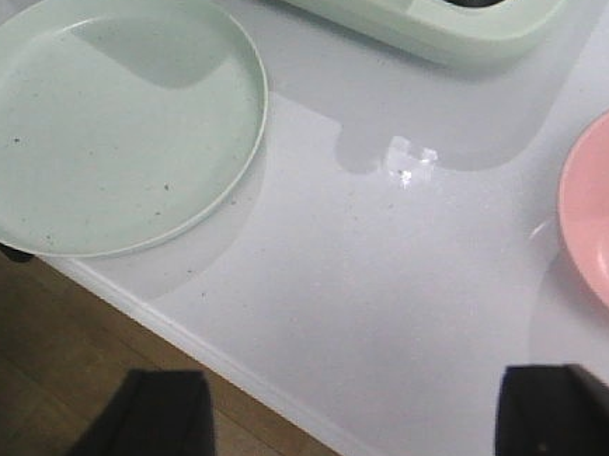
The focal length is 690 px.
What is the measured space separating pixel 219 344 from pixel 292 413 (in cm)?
5.1

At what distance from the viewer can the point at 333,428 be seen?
331mm

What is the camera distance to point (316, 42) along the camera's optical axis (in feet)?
1.411

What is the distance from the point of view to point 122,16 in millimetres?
443

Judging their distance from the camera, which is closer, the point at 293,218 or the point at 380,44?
the point at 293,218

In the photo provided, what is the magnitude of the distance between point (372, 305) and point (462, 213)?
0.072 m

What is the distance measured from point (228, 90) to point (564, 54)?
0.668 ft

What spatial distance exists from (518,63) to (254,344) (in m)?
0.229

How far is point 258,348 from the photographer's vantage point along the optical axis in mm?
351

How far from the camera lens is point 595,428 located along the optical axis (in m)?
0.092

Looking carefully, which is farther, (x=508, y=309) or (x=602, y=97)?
(x=602, y=97)

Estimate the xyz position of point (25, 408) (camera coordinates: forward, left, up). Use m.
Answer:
(1.178, 0.460, -0.300)

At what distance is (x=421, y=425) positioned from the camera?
12.91 inches

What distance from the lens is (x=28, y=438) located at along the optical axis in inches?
45.55

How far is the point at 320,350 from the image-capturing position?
34.8 centimetres

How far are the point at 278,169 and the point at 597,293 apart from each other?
0.185m

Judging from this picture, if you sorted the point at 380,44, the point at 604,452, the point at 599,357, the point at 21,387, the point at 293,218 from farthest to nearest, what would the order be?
the point at 21,387 > the point at 380,44 > the point at 293,218 > the point at 599,357 > the point at 604,452

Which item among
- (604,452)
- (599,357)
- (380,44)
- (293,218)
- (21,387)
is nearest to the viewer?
(604,452)

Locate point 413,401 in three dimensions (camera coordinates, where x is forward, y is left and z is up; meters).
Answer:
(0.333, -0.053, -0.084)

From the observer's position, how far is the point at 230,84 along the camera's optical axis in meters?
0.414

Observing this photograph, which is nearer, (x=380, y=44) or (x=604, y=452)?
(x=604, y=452)

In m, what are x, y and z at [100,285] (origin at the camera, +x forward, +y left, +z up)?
(0.372, 0.107, -0.030)

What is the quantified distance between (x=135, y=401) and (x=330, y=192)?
0.288m
